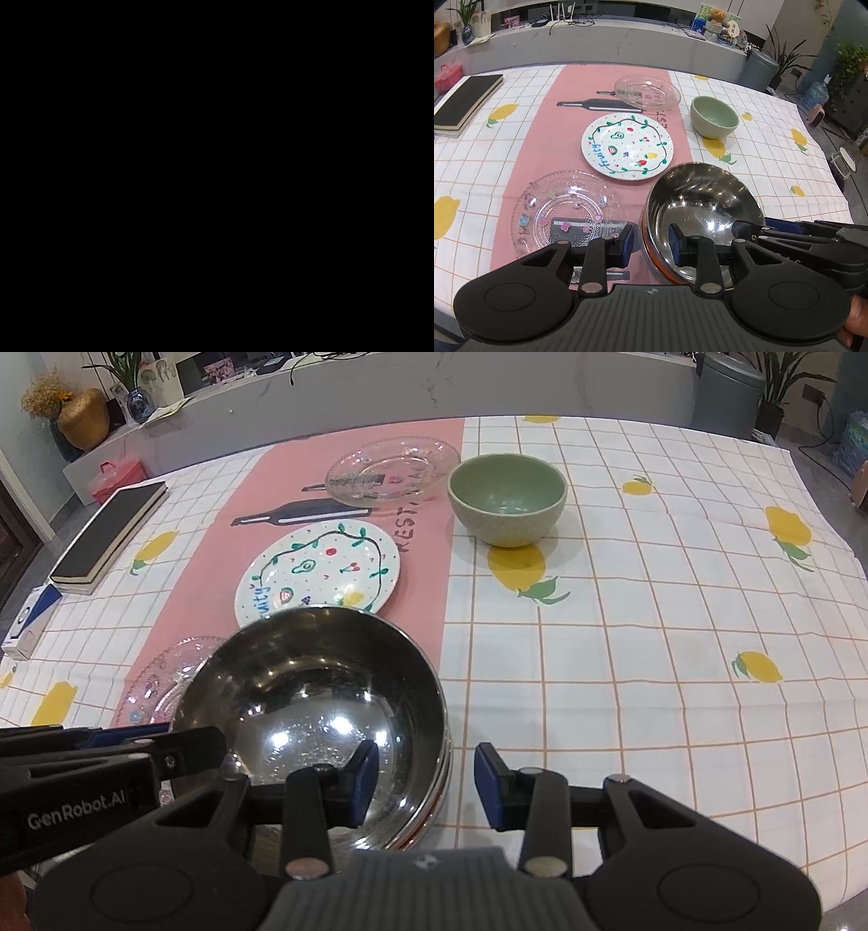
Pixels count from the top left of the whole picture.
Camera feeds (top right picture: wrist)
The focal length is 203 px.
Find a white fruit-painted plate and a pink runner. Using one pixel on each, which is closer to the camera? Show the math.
White fruit-painted plate: at (628, 146), depth ≈ 32.8 cm
Pink runner: at (543, 152), depth ≈ 29.5 cm
Compare the depths: 29.5 < 32.8
Answer: pink runner
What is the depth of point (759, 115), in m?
0.510
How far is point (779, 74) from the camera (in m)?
1.459
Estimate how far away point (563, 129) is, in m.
0.330
